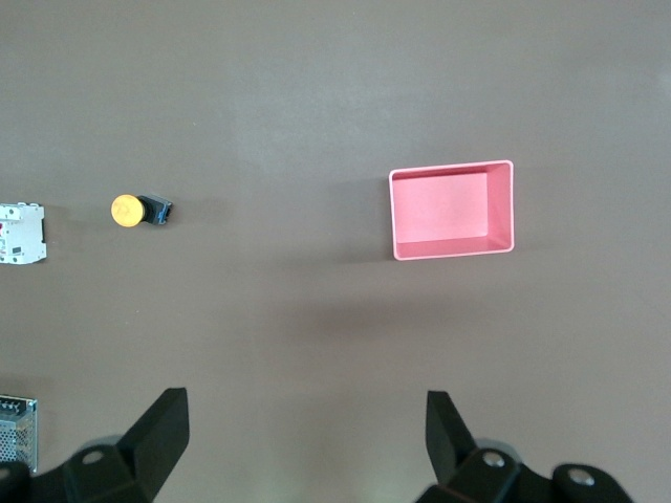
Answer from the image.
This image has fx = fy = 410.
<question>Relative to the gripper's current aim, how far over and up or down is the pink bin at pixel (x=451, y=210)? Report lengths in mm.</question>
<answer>167 to the right / 73 up</answer>
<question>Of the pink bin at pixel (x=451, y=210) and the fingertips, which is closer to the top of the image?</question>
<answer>the pink bin at pixel (x=451, y=210)</answer>
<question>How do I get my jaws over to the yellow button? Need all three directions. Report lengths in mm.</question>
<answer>238 to the left / 77 up / 331 forward</answer>
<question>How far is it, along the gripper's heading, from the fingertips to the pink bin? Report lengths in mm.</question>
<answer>393</answer>
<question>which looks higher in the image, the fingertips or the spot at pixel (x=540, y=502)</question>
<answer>the fingertips</answer>
